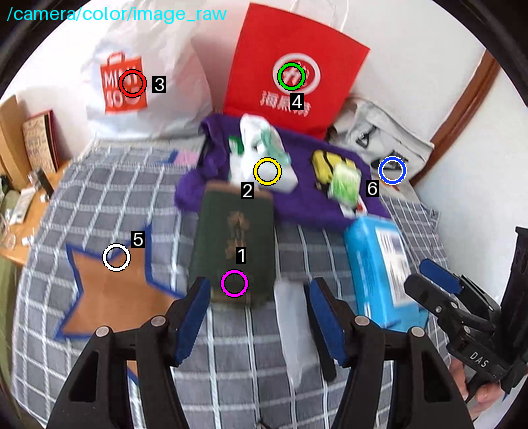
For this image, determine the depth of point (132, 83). 18.5 cm
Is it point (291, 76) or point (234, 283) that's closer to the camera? point (234, 283)
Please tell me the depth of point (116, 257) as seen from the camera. 19.6 cm
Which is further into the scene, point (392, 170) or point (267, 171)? point (392, 170)
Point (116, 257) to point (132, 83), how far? 23.9 cm
